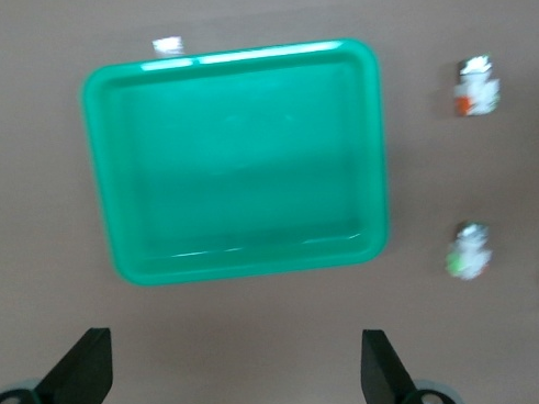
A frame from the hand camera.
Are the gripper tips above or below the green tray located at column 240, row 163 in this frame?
Below
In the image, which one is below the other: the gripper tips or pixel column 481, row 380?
Pixel column 481, row 380
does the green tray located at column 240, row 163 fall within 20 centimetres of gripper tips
No
